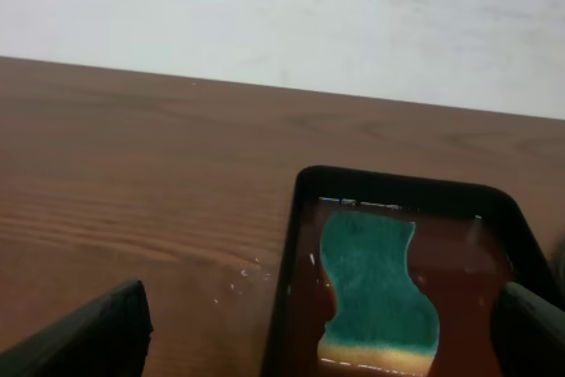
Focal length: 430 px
Left or right of the gripper: the green sponge? Tell me briefly.
Answer: The green sponge? right.
For pointing straight at the green sponge, is the needed shift up or down in the camera frame? Tell me briefly.
Answer: Down, in the image.
